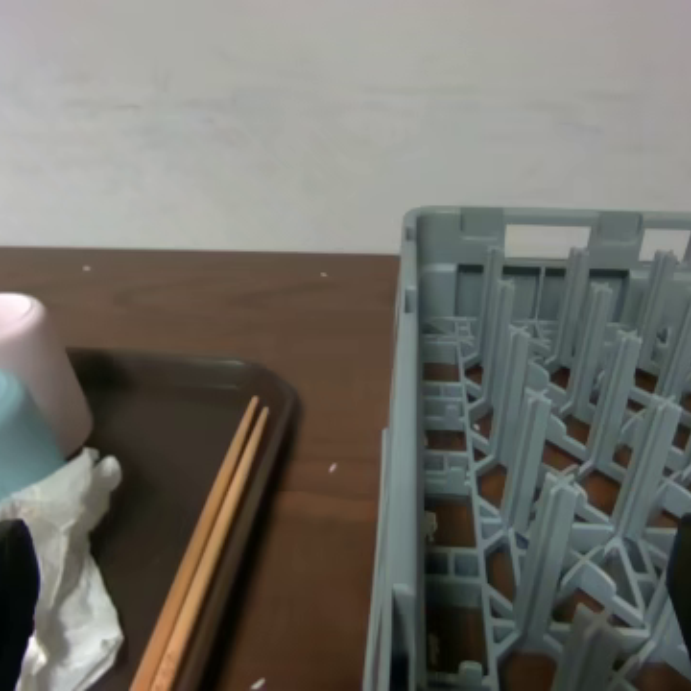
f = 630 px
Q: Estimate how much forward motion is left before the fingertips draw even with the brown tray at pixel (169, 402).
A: 277 mm.
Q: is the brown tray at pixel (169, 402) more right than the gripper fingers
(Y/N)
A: N.
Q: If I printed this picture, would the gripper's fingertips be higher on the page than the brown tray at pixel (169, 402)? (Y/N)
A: N.
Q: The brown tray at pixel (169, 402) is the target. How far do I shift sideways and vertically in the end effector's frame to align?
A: Left: 120 mm; down: 130 mm.
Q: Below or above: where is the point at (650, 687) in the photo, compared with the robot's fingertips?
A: Below.
